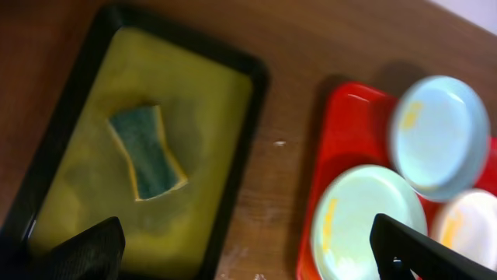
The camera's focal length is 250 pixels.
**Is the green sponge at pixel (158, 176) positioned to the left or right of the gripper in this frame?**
Left

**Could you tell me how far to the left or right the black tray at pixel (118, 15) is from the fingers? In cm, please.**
Left: 13.8 cm

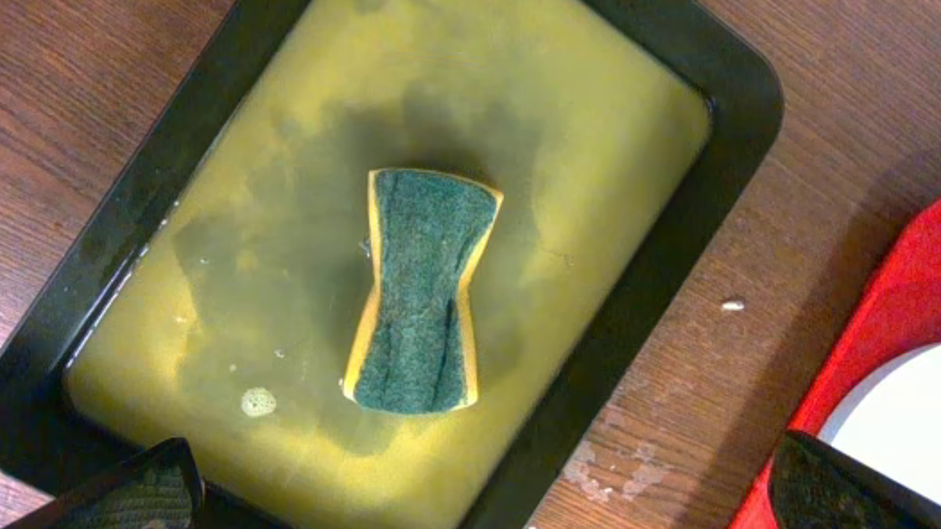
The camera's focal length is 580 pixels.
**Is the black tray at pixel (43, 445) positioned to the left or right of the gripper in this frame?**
Left

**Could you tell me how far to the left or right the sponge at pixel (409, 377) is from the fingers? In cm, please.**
Left: 2.9 cm

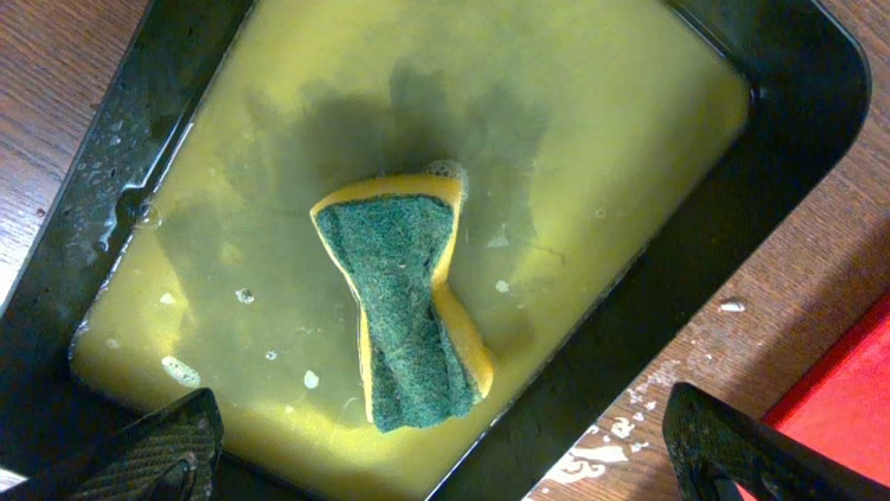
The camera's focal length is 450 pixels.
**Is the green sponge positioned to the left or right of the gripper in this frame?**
Left

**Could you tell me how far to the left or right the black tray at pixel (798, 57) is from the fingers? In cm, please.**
Right: 11.3 cm

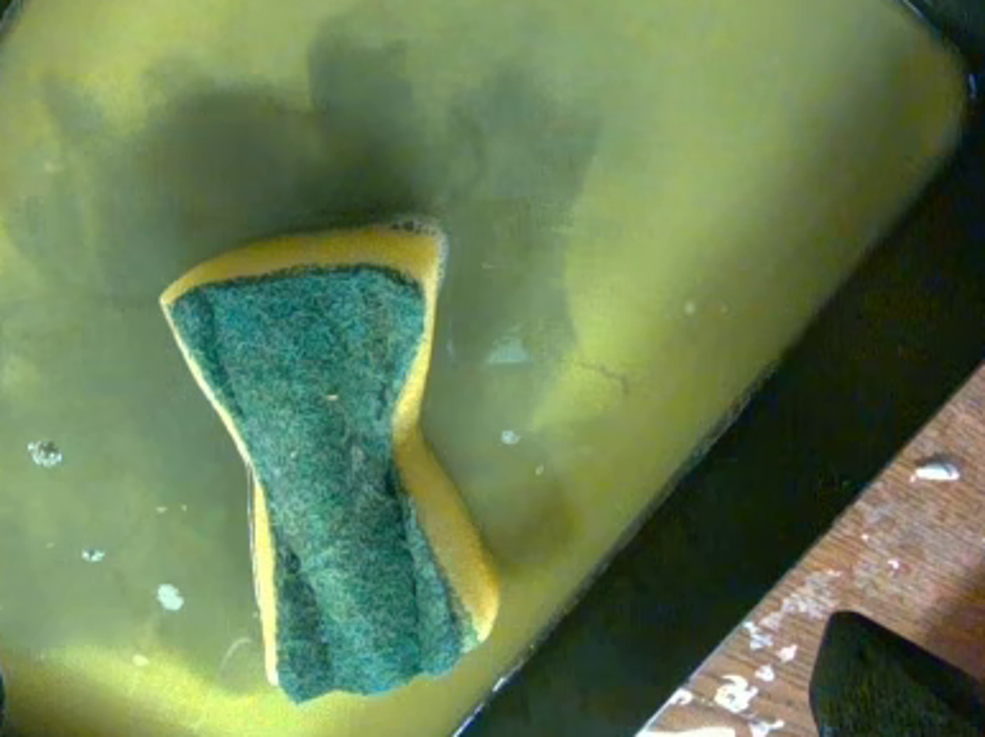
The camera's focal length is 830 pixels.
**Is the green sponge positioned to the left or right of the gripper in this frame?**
Left

